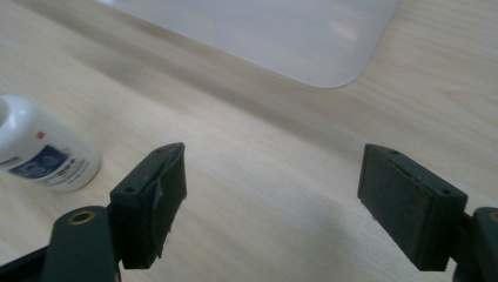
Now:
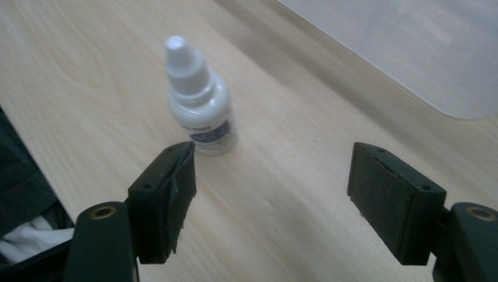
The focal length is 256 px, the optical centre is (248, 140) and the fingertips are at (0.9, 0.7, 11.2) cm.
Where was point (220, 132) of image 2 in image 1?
[44, 161]
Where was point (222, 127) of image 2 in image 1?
[44, 154]
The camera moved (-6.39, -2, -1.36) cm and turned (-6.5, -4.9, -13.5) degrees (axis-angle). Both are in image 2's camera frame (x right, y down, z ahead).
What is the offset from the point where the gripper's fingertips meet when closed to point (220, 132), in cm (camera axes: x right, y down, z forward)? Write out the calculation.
In image 1: (44, 161)
Lens distortion: small
Without the rotation = (44, 161) rotated by (6.5, 4.9, 13.5) degrees = (80, 89)
Shift in x = 80 - 220 = -140 px
Pixels from centre = 80 - 248 = -168 px
Depth = (focal length * move right - pixels from centre * move ahead) / shift = (256 * (-6.39) - (-168) * (-1.36)) / (-140) = (-1635.84 - 228.48) / (-140) = -1864.32 / (-140) = 13.3 cm
Right of the camera = (x - centre x) * depth / focal length = (220 - 248) * 13.3 / 256 = -1.5 cm
Down from the camera = (y - centre y) * depth / focal length = (132 - 140) * 13.3 / 256 = -0.4 cm
Offset = (right, down, depth) - fingertips = (-1.5, -0.4, 13.3) - (0.9, 0.7, 11.2) = (-2.4, -1.1, 2.1) cm
If I closed now, would that point be between the fingertips? no
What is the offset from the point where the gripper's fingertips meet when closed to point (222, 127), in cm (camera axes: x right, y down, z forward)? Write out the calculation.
In image 1: (44, 154)
Lens distortion: small
Without the rotation = (44, 154) rotated by (6.5, 4.9, 13.5) degrees = (81, 82)
Shift in x = 81 - 222 = -141 px
Pixels from centre = 81 - 248 = -167 px
Depth = (focal length * move right - pixels from centre * move ahead) / shift = (256 * (-6.39) - (-167) * (-1.36)) / (-141) = (-1635.84 - 227.12) / (-141) = -1862.96 / (-141) = 13.2 cm
Right of the camera = (x - centre x) * depth / focal length = (222 - 248) * 13.2 / 256 = -1.3 cm
Down from the camera = (y - centre y) * depth / focal length = (127 - 140) * 13.2 / 256 = -0.7 cm
Offset = (right, down, depth) - fingertips = (-1.3, -0.7, 13.2) - (0.9, 0.7, 11.2) = (-2.2, -1.4, 2.0) cm
If I closed now, would that point be between the fingertips? no
